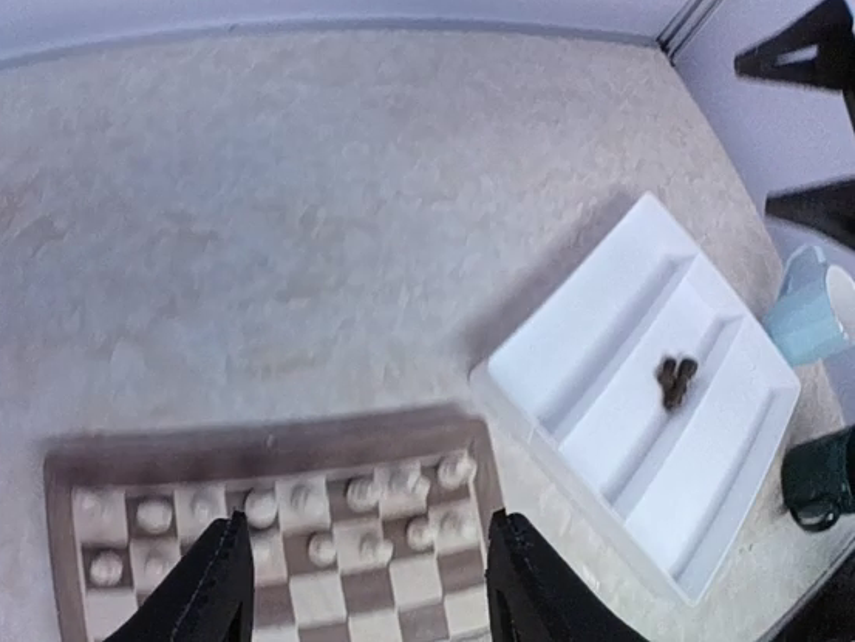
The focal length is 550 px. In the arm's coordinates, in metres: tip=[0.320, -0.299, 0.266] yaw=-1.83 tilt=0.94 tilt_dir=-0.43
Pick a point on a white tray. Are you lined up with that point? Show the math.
White tray: pixel (667, 483)
Going straight down, the gripper lands at: (278, 530)
Offset right in the image ≈ 0.313 m
Offset up in the image ≈ 0.012 m
Image right, in the arm's axes = (cos(yaw), sin(yaw)) = (cos(-1.83), sin(-1.83)) = (-0.256, -0.967)
Image up, in the arm's axes = (-sin(yaw), cos(yaw)) = (0.967, -0.256)
Move = offset right * image right + offset up * image up = 0.313 * (-0.256, -0.967) + 0.012 * (0.967, -0.256) = (-0.069, -0.306) m
New position = tip + move = (0.320, -0.299) + (-0.069, -0.306) = (0.251, -0.605) m
Length of the move = sqrt((-0.069)^2 + (-0.306)^2) = 0.314 m
Lined up (within 0.02 m)? 0.314 >= 0.02, so no
